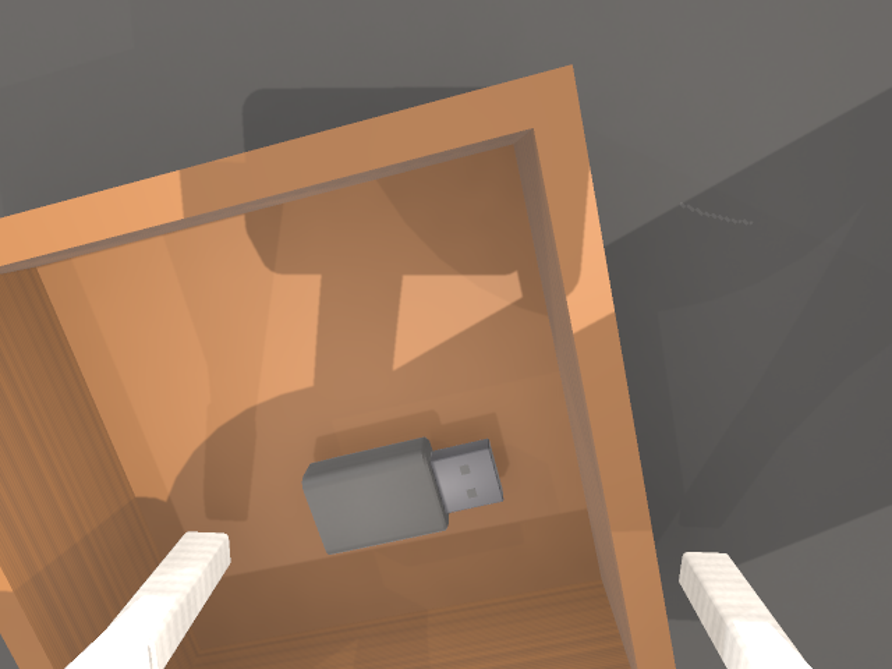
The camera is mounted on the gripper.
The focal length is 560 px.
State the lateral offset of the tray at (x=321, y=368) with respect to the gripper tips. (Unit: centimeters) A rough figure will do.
Left by 3 centimeters.
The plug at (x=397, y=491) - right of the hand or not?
No.
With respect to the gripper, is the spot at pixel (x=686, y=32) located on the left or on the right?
Right.
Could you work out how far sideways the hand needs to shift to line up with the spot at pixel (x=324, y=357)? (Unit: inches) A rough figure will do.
Left by 1 inch.
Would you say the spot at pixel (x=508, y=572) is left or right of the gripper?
Right.
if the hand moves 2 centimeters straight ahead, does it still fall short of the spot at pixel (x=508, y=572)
No.
